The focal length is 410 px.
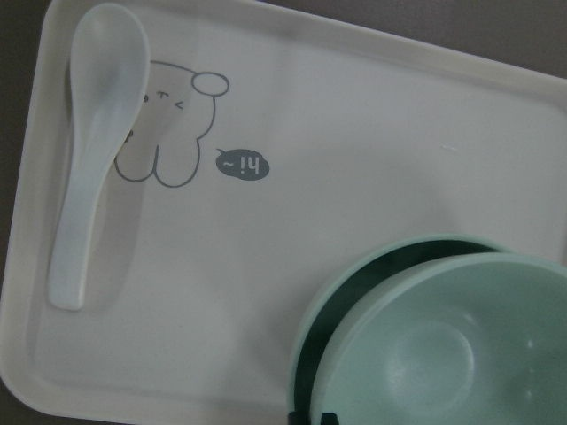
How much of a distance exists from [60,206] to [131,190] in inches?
1.40

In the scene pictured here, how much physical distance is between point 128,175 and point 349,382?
0.15 meters

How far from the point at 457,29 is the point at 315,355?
0.19 m

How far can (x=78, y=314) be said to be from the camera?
0.699 ft

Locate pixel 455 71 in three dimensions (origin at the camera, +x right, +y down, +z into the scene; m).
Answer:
(0.096, -0.080, 0.230)

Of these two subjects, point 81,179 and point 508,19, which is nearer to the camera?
point 81,179

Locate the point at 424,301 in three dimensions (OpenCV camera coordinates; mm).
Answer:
(66, 40, 192)

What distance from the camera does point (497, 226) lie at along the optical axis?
0.24m

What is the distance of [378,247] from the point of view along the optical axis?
0.735 ft

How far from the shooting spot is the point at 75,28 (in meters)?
0.20

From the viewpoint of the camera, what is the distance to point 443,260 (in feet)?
0.57

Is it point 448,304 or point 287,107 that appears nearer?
point 448,304

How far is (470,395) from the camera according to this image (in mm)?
203

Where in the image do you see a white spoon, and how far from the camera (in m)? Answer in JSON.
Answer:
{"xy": [88, 177], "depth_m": 0.195}

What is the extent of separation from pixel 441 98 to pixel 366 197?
0.07 metres

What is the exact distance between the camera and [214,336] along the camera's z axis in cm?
22.4

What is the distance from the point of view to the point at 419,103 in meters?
0.23
